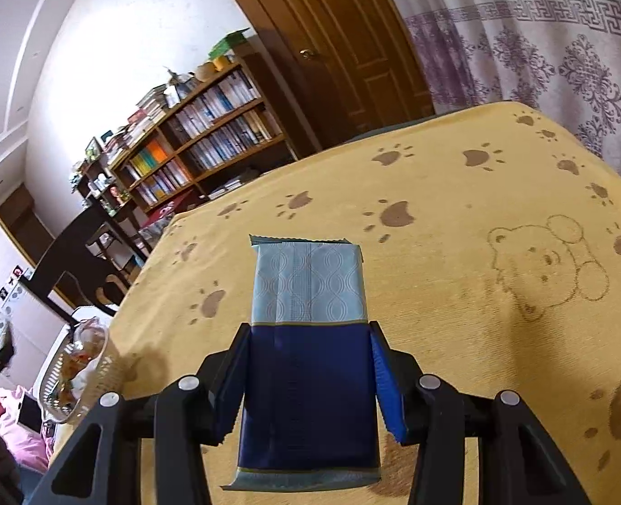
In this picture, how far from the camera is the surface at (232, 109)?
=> 148 cm.
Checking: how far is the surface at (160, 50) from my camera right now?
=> 136 cm.
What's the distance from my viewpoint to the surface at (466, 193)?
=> 26 cm.
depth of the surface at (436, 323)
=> 19 cm.
